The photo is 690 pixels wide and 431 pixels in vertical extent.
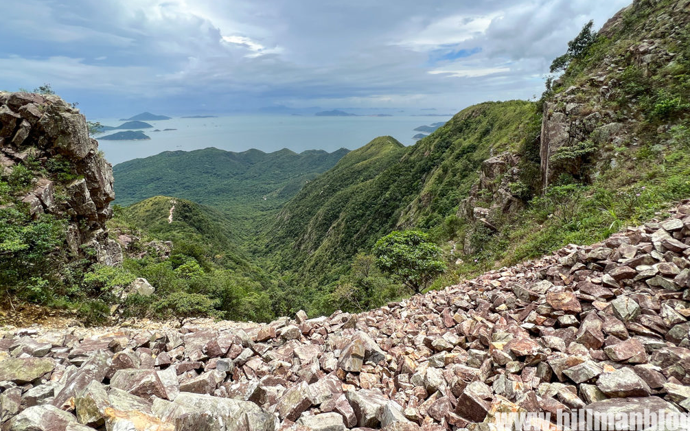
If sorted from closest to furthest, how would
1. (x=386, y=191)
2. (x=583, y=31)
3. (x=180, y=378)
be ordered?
1. (x=180, y=378)
2. (x=583, y=31)
3. (x=386, y=191)

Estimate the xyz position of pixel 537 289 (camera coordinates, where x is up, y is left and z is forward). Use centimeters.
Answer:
(-152, -394, 592)

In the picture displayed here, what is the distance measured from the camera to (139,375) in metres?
4.05

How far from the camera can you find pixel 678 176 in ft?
26.7

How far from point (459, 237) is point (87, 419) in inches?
810

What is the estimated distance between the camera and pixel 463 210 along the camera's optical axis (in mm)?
22830

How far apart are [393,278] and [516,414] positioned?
11.5 meters

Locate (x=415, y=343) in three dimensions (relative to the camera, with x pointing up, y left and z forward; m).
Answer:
(-2.48, -1.37, 5.61)

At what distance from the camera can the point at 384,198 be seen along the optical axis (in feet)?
241

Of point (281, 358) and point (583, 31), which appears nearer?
point (281, 358)

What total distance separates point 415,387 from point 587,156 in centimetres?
1434

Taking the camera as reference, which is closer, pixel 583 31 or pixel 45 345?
pixel 45 345

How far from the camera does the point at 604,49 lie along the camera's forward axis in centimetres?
1715

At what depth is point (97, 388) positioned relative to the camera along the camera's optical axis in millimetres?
3317

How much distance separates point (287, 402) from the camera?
3.74 metres

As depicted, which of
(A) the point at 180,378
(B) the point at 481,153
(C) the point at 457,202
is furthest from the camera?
(B) the point at 481,153

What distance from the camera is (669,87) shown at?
469 inches

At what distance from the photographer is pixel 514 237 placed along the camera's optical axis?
12785 mm

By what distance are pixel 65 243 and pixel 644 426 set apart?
1823 centimetres

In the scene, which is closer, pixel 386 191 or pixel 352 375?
pixel 352 375

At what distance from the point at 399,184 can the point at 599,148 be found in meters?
62.8

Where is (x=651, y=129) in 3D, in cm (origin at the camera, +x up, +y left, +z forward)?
(345, -1228, 1158)

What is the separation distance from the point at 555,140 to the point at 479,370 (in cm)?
1469
